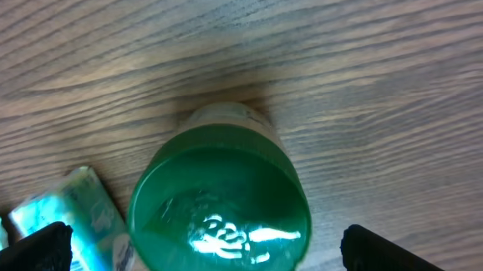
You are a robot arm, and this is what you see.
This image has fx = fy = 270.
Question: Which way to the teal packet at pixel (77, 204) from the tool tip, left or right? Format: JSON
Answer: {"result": "left"}

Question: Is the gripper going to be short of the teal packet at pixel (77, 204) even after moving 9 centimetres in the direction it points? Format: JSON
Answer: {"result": false}

